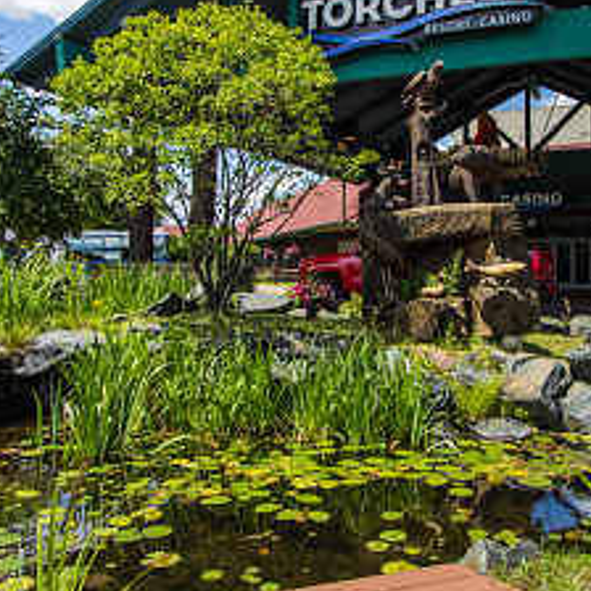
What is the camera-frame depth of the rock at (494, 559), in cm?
337.1
